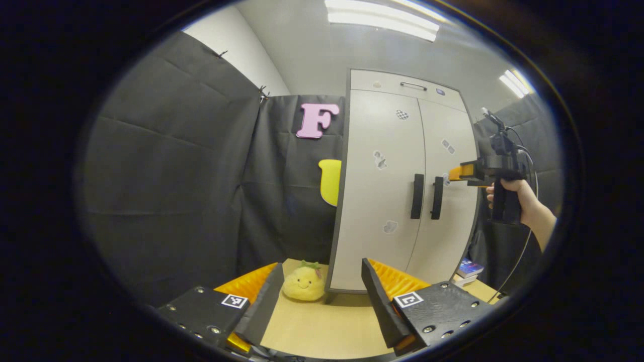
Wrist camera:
**Of the two, the point at (360, 204) and the point at (198, 105), which is closest to the camera?
[a] the point at (360, 204) [b] the point at (198, 105)**
[a] the point at (360, 204)

**Find out if the point at (214, 160) is farther than 70 in from the camera
[a] No [b] Yes**
[a] No

**How far from the point at (451, 149) is the point at (259, 107)?
[a] 18 in [b] 53 in [c] 31 in [d] 10 in**
[b] 53 in

**Depth-wise, which is further back, the point at (287, 273) or the point at (329, 290)?
[a] the point at (287, 273) [b] the point at (329, 290)**
[a] the point at (287, 273)

**When you look at this photo, can you tell me which of the two, the point at (451, 149) or the point at (259, 107), is positioned farther away from the camera that took it?
[a] the point at (259, 107) [b] the point at (451, 149)**
[a] the point at (259, 107)

**Work out how far the point at (287, 273) is from the point at (198, 105).
[a] 48 in [b] 27 in**
[a] 48 in

**Length of the straight line joining the point at (360, 204) and the point at (214, 160)?
[a] 32 in [b] 145 in [c] 68 in**
[a] 32 in

